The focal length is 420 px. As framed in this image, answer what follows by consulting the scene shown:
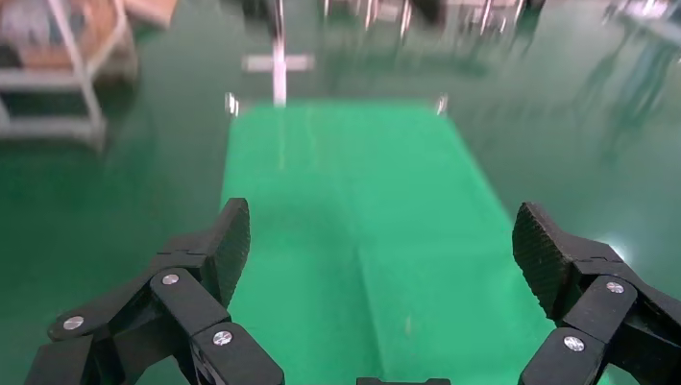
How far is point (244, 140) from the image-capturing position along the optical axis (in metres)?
1.01

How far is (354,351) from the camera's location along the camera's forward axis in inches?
24.03

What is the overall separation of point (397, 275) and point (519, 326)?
0.20 meters

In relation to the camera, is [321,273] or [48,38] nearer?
[321,273]

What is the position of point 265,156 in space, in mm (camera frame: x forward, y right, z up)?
(959, -169, 81)

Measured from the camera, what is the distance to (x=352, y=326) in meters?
0.64

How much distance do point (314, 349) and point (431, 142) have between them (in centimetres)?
56.9

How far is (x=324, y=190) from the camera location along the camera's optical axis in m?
0.87

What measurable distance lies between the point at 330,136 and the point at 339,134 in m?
0.02

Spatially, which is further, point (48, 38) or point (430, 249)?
point (48, 38)

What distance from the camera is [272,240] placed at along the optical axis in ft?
2.54

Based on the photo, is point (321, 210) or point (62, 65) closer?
point (321, 210)

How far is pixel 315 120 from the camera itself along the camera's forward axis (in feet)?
3.50

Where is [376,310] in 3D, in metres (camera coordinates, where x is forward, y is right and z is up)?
(0.659, 0.056, -0.186)

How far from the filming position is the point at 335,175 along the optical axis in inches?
35.72

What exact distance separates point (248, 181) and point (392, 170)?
31.0cm

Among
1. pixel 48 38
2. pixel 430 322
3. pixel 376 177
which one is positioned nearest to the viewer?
pixel 430 322

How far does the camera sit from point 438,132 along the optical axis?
3.334 ft

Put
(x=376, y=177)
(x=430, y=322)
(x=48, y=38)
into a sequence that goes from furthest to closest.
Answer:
(x=48, y=38)
(x=376, y=177)
(x=430, y=322)

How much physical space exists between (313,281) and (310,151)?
1.191ft

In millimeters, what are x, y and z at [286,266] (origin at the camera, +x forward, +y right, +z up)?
(729, -92, -128)

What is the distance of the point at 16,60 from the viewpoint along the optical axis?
1.69m

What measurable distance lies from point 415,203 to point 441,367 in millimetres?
337
